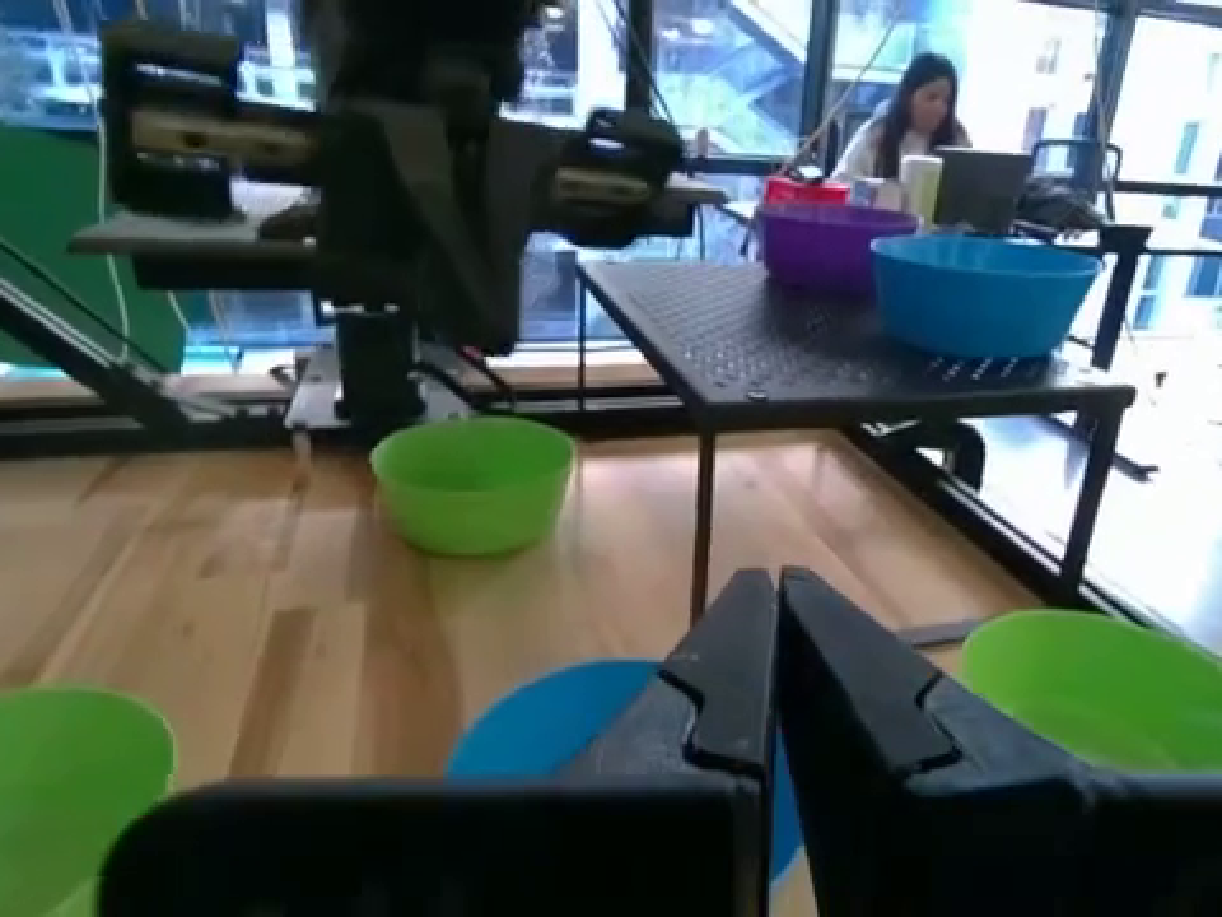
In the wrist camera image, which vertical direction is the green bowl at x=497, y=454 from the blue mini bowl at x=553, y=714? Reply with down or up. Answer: up
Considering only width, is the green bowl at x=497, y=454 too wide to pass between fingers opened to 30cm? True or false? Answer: False.
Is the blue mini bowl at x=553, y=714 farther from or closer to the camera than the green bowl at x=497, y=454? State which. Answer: closer
